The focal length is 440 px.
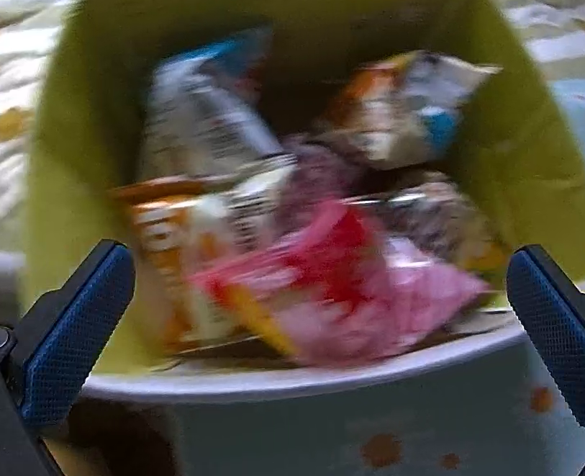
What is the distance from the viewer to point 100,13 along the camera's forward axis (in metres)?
0.261

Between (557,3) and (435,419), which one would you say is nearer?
(435,419)

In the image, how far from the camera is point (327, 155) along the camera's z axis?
1.006 feet

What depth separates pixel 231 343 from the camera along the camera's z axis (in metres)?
0.278

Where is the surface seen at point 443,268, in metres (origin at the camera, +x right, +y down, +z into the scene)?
(0.076, 0.018, 0.218)

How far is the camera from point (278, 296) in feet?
0.686

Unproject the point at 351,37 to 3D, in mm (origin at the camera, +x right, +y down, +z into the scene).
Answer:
(47, -159, 325)

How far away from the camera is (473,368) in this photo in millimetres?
305

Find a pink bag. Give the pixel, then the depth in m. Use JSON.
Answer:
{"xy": [352, 292], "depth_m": 0.194}

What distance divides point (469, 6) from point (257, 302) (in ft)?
0.893

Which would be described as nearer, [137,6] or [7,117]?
[137,6]

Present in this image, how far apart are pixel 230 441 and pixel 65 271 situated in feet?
0.503

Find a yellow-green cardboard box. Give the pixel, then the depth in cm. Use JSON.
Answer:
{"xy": [71, 126], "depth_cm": 24.6}

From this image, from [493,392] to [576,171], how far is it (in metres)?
0.172

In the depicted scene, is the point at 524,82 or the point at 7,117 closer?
the point at 524,82

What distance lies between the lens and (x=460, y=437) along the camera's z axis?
286mm

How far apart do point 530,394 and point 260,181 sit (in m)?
0.261

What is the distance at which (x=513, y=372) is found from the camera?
30.4 cm

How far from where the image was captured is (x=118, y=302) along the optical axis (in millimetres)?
107
